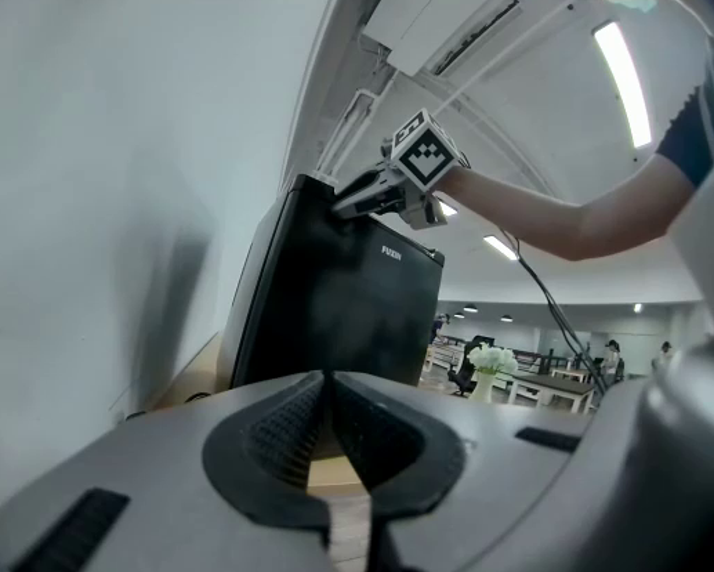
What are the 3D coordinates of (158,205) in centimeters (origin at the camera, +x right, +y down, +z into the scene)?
(-29.0, -11.7, 21.2)

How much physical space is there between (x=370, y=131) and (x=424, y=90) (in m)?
1.124

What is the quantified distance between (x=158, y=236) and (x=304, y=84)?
124.7cm

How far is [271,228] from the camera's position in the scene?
316 mm

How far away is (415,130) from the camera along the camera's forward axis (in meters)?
0.212

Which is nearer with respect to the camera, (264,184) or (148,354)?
(148,354)

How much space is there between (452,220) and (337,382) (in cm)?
524.6

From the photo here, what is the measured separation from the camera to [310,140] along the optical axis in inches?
115.04

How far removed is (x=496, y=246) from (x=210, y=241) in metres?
5.007

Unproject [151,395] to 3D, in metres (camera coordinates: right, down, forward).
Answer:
(-0.424, 0.248, 0.293)

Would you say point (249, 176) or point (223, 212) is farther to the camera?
point (249, 176)

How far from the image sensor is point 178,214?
0.284 meters

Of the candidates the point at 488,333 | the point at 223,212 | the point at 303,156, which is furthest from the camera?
the point at 488,333

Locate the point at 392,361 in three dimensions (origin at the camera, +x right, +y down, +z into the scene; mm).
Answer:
(78, 161, 439)

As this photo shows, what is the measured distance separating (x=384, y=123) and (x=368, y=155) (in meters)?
0.823

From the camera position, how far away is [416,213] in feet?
1.001

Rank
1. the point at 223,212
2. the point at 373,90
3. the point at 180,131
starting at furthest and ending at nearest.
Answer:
the point at 373,90 → the point at 223,212 → the point at 180,131

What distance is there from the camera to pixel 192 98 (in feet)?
0.576

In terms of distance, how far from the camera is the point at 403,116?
2.329 m

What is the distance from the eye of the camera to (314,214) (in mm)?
308

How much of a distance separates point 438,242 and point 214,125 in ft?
17.977

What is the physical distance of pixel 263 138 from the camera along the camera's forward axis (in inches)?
26.40

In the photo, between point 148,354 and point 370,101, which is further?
point 370,101
